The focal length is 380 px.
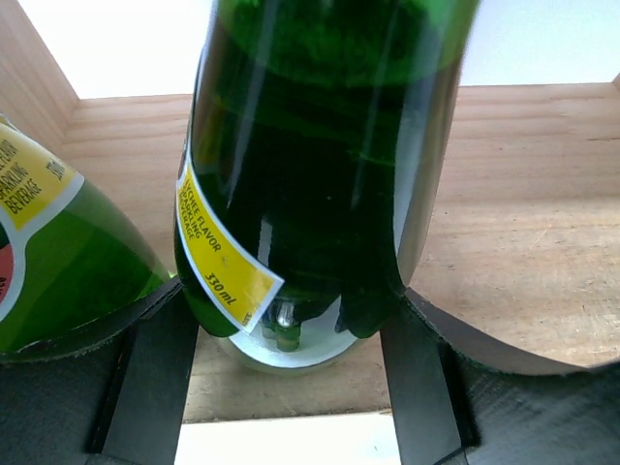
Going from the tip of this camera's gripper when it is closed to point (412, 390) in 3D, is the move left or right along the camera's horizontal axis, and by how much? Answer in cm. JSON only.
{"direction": "right", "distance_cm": 3.3}

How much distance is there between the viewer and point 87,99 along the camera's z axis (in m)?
0.246

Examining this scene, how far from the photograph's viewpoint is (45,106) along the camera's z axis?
0.695ft

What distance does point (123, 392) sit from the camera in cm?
7.8

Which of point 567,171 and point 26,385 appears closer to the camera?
point 26,385

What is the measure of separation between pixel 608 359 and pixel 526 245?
62 millimetres

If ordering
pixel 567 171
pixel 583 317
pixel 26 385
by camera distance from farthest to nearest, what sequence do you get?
pixel 567 171, pixel 583 317, pixel 26 385

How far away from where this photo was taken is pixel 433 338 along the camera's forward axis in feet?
0.274

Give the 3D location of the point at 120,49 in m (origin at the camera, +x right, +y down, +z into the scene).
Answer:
(-0.112, -0.110, 0.224)

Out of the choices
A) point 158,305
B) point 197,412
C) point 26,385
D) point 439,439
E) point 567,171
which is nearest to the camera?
point 26,385

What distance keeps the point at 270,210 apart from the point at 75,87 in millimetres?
231

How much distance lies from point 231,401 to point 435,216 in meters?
0.138

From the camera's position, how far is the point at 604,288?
0.187m

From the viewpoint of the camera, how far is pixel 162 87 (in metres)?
0.246

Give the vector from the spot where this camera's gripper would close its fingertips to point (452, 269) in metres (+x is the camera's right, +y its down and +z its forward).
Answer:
(0.079, 0.000, 0.041)

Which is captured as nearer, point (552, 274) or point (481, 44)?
point (552, 274)

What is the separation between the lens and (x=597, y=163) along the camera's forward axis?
0.226 metres

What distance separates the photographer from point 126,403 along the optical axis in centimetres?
8.0

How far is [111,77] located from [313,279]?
0.722 ft

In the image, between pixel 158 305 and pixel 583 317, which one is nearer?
pixel 158 305

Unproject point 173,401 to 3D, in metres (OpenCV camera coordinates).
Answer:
(-0.039, 0.048, 0.108)

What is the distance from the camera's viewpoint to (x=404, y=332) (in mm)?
106

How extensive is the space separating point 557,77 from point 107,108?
0.303 metres

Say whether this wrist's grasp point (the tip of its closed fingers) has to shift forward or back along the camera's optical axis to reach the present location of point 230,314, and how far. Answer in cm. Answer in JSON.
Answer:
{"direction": "back", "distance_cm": 4.8}

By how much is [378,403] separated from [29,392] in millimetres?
137

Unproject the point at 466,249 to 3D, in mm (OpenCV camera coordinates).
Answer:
(82, 8, 196)

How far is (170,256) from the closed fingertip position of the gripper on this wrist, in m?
0.078
